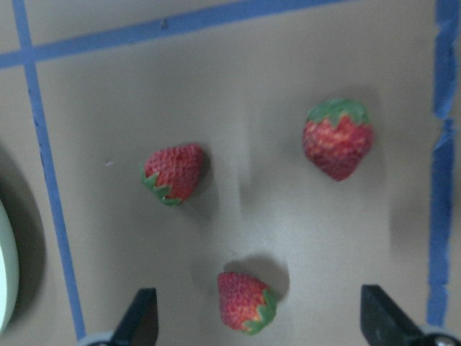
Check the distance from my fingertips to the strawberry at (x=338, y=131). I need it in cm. Distance is 8.5 cm.
